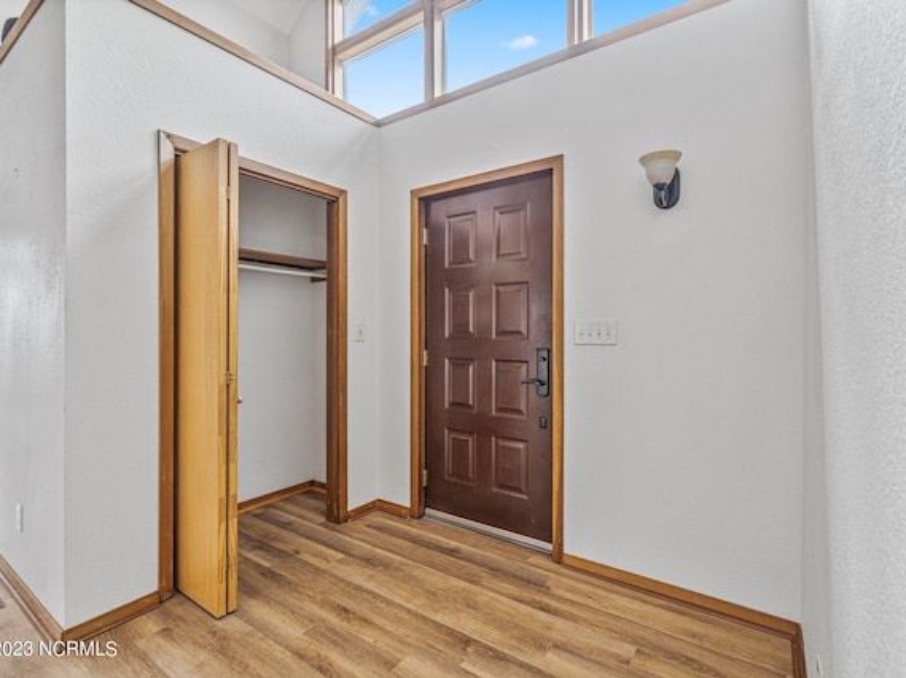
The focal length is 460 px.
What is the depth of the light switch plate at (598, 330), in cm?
229.9
